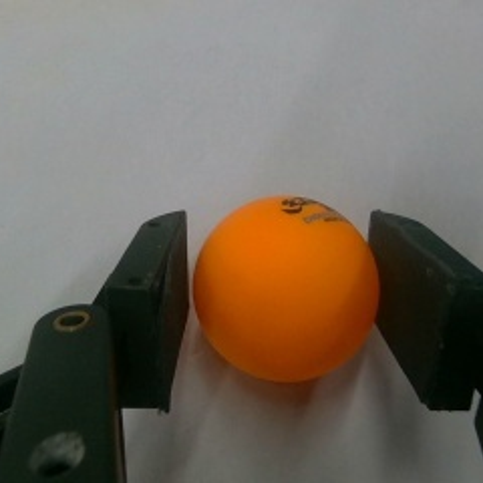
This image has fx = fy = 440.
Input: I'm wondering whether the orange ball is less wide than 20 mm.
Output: no
